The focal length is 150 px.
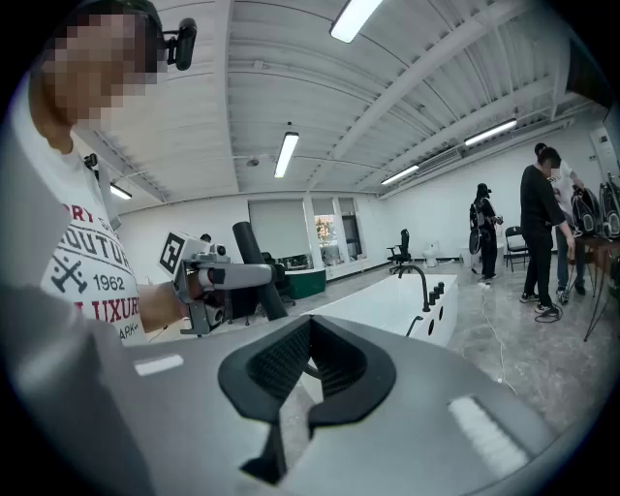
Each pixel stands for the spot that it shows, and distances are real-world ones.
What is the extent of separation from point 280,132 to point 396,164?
2.948 metres

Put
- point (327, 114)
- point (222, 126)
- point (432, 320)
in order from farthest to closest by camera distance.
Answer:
point (327, 114) → point (222, 126) → point (432, 320)

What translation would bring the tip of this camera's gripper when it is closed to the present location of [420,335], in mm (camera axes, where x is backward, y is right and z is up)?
(-516, 601, -459)

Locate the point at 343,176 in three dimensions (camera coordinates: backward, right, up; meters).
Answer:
(-3.983, 0.854, 1.948)

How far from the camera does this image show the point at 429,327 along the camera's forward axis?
2.252 feet

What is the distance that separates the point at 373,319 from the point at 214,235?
144.90 inches

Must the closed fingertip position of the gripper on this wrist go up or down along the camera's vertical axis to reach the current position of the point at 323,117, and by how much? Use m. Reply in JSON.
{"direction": "up", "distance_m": 1.907}

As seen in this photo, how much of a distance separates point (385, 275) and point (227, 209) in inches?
180.48

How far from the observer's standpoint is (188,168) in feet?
6.585

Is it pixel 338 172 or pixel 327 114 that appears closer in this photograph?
pixel 327 114

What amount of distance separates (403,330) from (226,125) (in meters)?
3.017

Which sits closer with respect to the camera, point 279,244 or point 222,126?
point 222,126

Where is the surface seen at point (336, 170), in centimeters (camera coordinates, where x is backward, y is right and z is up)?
(-356.0, 59.0, 190.3)

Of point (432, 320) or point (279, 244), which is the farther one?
point (279, 244)

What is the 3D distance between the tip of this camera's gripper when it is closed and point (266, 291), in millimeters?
97

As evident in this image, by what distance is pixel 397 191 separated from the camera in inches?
175.35

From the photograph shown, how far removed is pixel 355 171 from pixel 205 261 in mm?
4296

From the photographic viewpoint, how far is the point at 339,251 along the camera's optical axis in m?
4.640

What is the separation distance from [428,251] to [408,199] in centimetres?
192.4

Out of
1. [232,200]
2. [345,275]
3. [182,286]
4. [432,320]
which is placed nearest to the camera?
[182,286]

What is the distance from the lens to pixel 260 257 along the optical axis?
0.647 feet

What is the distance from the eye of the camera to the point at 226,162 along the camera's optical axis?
2246 millimetres

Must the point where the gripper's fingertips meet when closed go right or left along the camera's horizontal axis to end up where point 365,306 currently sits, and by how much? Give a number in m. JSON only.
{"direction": "right", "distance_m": 0.522}

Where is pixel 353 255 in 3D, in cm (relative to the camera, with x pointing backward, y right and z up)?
(-487.2, 133.5, -39.7)

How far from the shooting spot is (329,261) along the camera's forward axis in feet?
14.754

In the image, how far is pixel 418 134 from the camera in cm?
215.1

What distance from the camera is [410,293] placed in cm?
146.8
